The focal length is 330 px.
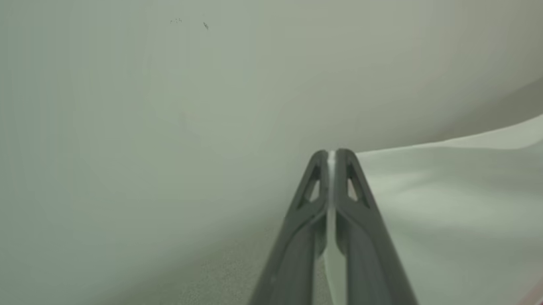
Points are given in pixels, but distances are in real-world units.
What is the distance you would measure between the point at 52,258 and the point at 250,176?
314mm

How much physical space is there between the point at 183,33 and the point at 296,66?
0.549 feet

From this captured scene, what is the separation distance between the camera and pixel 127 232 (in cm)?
53.9

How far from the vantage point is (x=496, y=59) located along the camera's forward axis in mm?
619

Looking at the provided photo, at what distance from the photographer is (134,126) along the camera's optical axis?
480 mm

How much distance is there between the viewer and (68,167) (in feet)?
1.565

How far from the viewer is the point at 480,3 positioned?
21.89 inches

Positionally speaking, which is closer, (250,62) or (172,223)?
(250,62)

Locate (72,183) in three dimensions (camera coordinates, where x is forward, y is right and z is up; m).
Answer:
(0.486, -0.272, -0.043)

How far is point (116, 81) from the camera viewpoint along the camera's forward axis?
17.77 inches

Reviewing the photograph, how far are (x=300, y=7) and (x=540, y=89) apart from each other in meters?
0.457

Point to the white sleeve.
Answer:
[486,217]

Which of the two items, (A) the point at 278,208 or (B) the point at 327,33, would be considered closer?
(B) the point at 327,33

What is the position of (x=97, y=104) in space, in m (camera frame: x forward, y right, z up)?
(0.456, -0.224, 0.063)

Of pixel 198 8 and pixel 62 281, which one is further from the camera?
pixel 62 281

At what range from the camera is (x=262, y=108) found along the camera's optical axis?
520mm

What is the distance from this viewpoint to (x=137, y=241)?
54.8 centimetres

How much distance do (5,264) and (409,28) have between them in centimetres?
73.0
